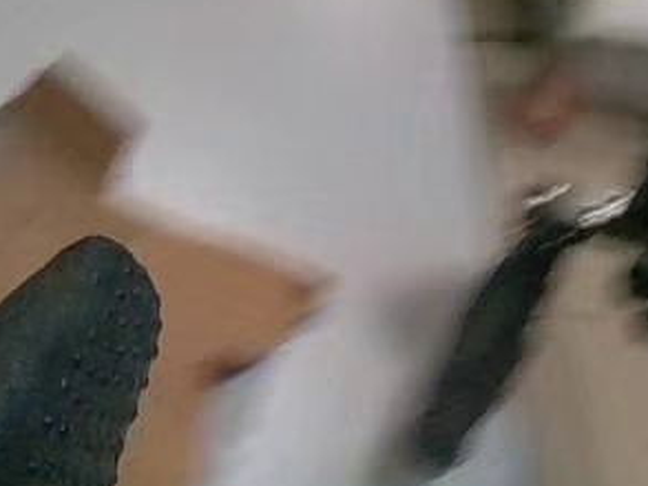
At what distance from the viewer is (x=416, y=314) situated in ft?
1.029

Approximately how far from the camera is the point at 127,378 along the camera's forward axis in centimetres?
9.4

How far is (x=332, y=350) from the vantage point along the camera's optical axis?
302 millimetres

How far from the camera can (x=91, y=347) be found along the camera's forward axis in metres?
0.084

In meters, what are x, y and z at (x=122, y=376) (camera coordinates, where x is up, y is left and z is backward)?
(-0.013, 0.020, -0.092)

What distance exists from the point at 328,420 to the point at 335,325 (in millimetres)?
39

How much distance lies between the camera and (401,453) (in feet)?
0.896

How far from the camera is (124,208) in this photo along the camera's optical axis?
0.341 metres

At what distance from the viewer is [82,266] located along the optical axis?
0.089m

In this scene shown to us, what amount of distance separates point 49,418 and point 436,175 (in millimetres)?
303

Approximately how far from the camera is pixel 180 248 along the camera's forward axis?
1.073 ft

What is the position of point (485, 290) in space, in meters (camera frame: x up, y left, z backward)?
(-0.013, -0.047, -0.257)

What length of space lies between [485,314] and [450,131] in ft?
0.489

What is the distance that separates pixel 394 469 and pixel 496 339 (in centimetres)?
5.3

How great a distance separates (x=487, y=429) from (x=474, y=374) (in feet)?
0.130

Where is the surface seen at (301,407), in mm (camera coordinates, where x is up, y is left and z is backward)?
(-52, 7, -286)

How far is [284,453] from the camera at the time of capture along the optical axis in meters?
0.272

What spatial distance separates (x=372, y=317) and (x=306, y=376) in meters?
0.034
